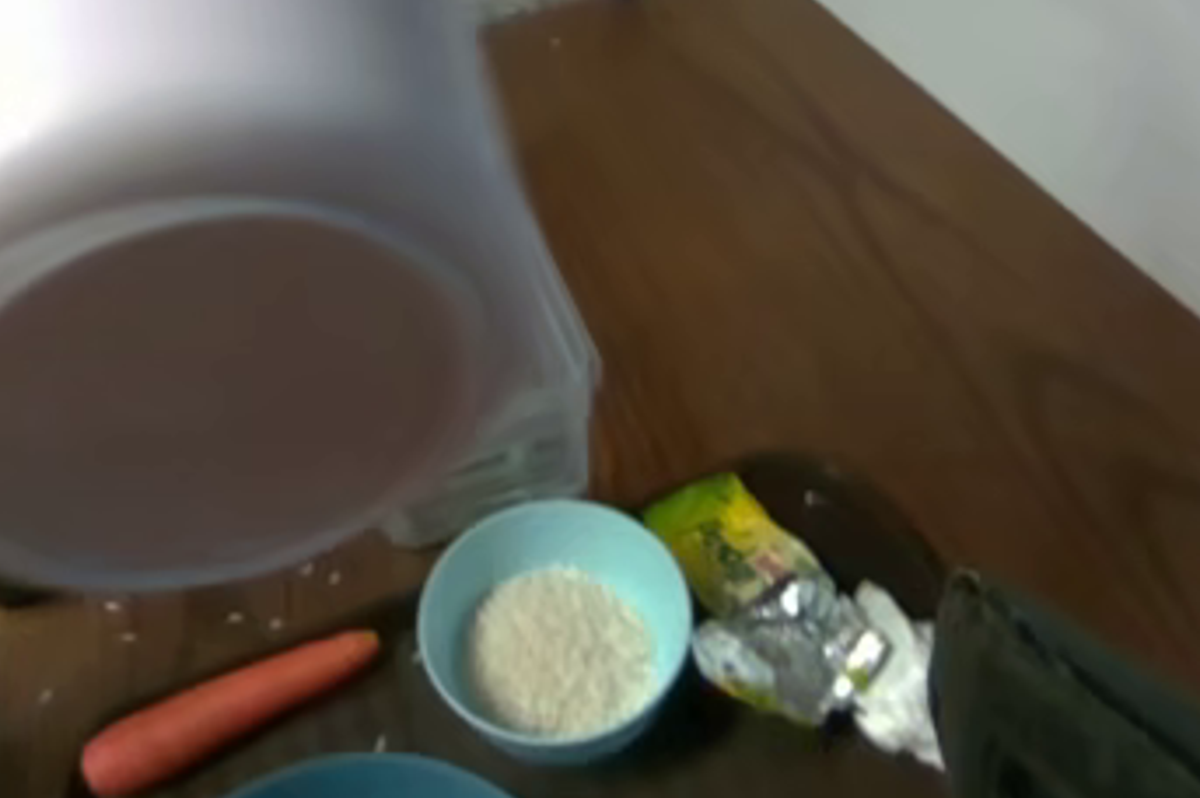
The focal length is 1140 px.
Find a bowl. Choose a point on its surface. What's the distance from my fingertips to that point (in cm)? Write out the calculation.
Where the fingertips would meet: at (462, 673), depth ~ 9.5 cm
Bowl: at (565, 530), depth ~ 53.8 cm
Forward = object depth - fingertip depth = 53.8 - 9.5 = 44.3 cm
Right of the fingertips ~ 4.7 cm
Down from the fingertips ~ 9.5 cm
Total distance = sqrt(forward**2 + right**2 + down**2) = sqrt(44.3**2 + 4.7**2 + 9.5**2) = 45.6 cm
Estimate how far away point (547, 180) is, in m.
0.817
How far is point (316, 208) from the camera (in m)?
0.087
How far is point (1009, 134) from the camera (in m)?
0.753
